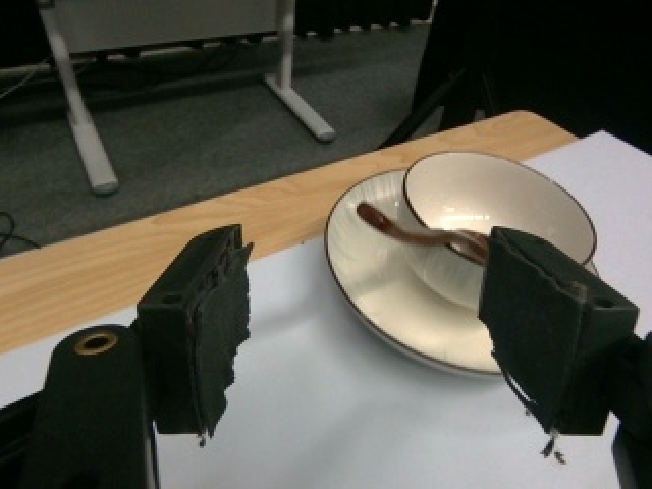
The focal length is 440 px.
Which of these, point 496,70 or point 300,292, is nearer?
point 300,292

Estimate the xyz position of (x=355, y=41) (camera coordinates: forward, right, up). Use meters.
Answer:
(2.335, 0.156, 1.072)

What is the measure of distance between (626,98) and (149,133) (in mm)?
1392

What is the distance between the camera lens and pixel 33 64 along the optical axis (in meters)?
1.682

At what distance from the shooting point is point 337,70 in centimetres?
205.7

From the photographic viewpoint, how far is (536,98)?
112.5 centimetres

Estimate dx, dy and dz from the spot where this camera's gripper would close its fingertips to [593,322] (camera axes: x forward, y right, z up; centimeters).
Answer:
(-4.2, 3.4, -0.5)

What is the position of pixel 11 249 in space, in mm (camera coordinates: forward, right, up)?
(1119, -805, -13)

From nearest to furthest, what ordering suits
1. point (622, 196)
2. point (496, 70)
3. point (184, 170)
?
point (622, 196), point (496, 70), point (184, 170)

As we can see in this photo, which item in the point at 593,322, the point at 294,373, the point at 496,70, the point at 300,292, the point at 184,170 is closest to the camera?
the point at 593,322

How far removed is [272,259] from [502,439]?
0.587 ft

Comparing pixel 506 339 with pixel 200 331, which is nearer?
pixel 200 331

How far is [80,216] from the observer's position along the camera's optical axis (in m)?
1.224

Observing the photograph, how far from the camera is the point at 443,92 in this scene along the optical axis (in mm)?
1394

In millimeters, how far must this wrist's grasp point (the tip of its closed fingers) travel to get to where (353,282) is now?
174

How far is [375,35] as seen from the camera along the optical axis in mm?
2427

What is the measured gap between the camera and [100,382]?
0.199 ft

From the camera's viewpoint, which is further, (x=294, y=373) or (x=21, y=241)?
(x=21, y=241)

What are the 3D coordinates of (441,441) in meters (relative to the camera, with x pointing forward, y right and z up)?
(0.232, 0.061, -0.104)

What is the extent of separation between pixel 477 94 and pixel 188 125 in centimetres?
100.1

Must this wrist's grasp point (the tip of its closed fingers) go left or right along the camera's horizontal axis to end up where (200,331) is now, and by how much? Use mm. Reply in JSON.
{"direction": "left", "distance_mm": 30}

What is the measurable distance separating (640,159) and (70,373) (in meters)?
0.560

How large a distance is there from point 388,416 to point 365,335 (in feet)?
0.171

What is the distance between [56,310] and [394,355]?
0.719 ft

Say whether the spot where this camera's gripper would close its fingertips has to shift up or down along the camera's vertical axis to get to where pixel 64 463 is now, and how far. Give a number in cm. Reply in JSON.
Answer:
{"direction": "down", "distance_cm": 1.7}

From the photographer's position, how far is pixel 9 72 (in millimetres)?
1657

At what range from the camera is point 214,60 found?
6.563 feet
